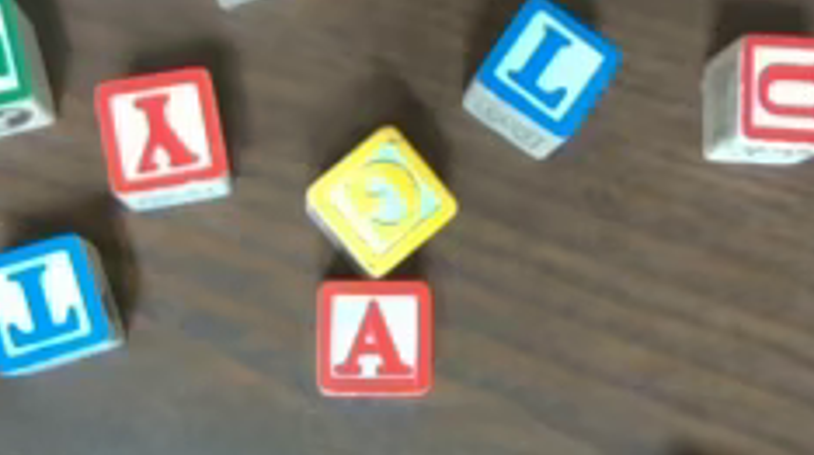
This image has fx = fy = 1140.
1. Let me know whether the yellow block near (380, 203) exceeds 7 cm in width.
No
